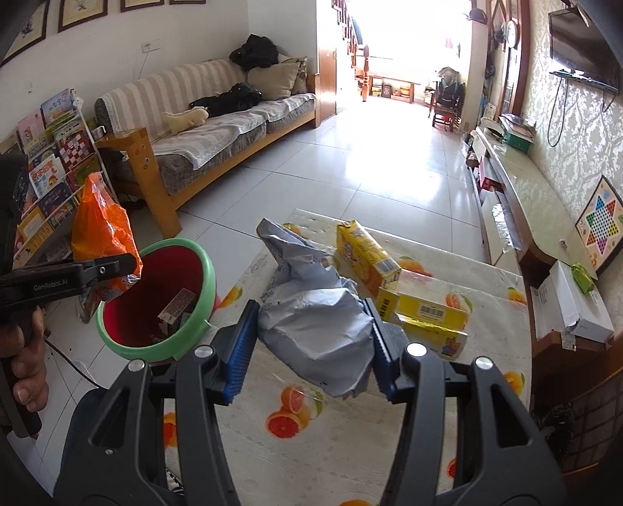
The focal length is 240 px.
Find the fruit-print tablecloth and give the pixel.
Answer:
(312, 448)

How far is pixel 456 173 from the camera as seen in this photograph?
164.8cm

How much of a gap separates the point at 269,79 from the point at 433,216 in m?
1.74

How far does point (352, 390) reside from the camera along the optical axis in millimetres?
80

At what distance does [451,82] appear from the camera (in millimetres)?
2164

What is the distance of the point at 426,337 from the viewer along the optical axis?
0.27m

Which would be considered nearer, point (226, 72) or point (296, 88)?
point (226, 72)

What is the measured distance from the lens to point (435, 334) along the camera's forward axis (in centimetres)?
27.0

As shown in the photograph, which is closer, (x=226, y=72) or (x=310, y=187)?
(x=310, y=187)

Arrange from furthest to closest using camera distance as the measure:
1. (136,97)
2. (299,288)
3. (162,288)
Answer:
(136,97) → (162,288) → (299,288)

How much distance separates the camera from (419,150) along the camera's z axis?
76.30 inches

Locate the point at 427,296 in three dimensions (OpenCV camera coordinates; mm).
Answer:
(195, 87, 356)

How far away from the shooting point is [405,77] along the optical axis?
138.77 inches

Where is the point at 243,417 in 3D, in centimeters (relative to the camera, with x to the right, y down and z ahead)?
(-8.2, 21.4, 23.2)

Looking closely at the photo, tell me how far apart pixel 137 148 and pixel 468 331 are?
4.000 feet

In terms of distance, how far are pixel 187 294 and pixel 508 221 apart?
46.11 inches

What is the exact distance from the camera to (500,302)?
32.8 centimetres

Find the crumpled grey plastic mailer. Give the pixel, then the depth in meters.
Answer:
(315, 323), 0.096 meters

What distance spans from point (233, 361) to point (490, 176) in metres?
1.47
